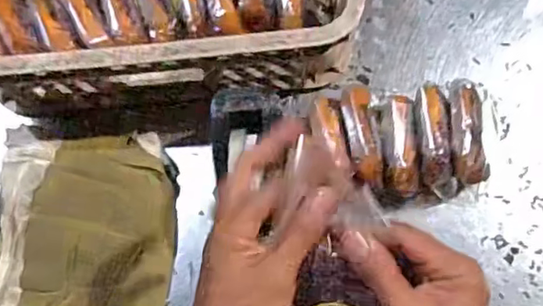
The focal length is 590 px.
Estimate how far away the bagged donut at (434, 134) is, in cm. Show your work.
Endpoints: (429, 84), (438, 198)
Real span ≈ 11.6 cm
Apparent span = √((438 − 429)² + (198 − 84)²) = 114 px
Depth = focal length × real span ÷ apparent span = 590 × 11.6 ÷ 114 = 60.0 cm
